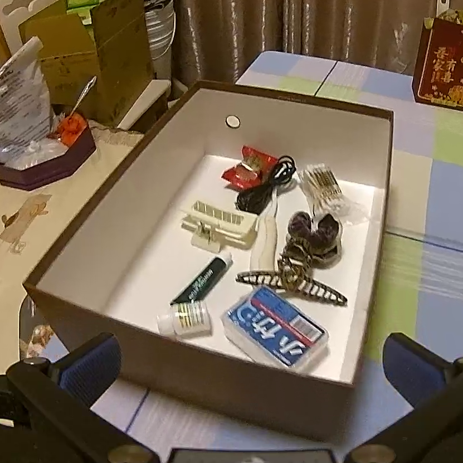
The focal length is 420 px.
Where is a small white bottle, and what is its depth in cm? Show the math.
Location: (189, 318)
Opposite edges: (156, 325), (210, 318)
Span in the image = sqrt((210 - 156)**2 + (325 - 318)**2) = 54 px
Physical span ~ 5.3 cm
Distance = focal length * physical span / span in the image = 420 * 5.3 / 54 = 41.2 cm
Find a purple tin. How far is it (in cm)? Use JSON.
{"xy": [47, 167], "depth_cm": 101.4}
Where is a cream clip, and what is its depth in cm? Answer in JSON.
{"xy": [217, 224], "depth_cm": 46.7}
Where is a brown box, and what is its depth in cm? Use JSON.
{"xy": [204, 377], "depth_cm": 29.1}
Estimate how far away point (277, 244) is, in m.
0.483
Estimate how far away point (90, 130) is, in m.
1.119
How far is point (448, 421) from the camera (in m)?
0.067
